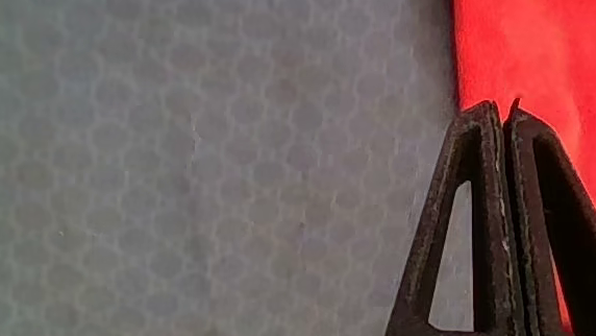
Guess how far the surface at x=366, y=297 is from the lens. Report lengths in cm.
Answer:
17.7
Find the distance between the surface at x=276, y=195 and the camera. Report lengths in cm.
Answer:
16.4
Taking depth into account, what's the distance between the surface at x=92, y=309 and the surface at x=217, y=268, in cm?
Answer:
2.8
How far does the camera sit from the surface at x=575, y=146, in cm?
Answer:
17.4
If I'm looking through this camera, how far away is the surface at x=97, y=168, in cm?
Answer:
15.6
